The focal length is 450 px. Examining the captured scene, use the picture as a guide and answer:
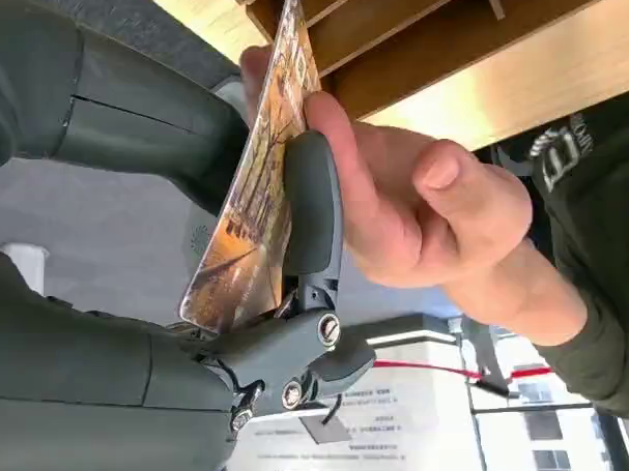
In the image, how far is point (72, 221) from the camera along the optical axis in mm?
2324

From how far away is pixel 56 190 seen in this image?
2.01m

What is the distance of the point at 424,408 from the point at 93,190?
4466mm

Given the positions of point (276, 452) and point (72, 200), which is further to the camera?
point (276, 452)

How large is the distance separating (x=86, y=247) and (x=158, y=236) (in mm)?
482

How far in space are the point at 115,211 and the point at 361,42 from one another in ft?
7.54

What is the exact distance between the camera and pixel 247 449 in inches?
234.60

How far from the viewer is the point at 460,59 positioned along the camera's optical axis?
0.761ft

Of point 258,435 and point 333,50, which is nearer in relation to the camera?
point 333,50

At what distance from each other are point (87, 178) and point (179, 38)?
37.89 inches

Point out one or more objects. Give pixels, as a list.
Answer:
- card [257, 207]

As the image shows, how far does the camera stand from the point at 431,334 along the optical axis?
557.7 cm

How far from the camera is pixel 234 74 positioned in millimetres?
1441

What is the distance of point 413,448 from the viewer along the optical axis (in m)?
5.14

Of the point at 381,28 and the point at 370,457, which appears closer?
the point at 381,28

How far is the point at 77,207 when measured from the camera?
7.203 ft

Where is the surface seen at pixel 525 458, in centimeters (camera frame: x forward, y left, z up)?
(512.5, -234.7, -248.8)

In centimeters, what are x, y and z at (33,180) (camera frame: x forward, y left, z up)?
(191.5, 126.0, 24.7)
